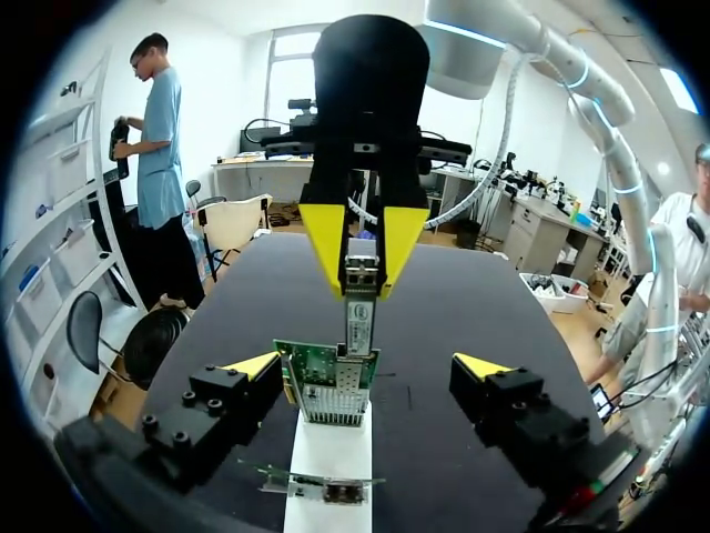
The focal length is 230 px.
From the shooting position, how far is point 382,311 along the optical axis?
1.231 feet

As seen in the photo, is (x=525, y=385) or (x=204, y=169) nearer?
(x=525, y=385)

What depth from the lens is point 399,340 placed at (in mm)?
327

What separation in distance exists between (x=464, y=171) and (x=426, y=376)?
259.2 centimetres

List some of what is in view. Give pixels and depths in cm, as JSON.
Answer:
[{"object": "card", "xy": [321, 389], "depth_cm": 15.6}, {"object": "module", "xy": [361, 321], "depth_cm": 12.2}, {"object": "stand", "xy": [331, 451], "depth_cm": 18.1}]

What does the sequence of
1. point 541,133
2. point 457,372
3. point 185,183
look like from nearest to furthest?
point 457,372 < point 185,183 < point 541,133

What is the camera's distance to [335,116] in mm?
129

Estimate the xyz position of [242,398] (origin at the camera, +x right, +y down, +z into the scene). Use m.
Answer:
(-0.047, 0.048, 0.071)

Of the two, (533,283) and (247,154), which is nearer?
(533,283)

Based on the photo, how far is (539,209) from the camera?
1.478 meters

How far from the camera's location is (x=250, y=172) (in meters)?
2.537

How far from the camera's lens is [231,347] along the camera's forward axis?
27.8cm

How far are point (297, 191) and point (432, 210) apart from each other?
1666 millimetres

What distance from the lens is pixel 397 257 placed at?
126mm

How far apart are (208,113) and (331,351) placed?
9.556ft

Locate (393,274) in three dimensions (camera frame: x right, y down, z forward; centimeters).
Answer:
(1.5, 0.2, 12.3)

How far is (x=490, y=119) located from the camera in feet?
7.017

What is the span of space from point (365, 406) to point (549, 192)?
3186 mm
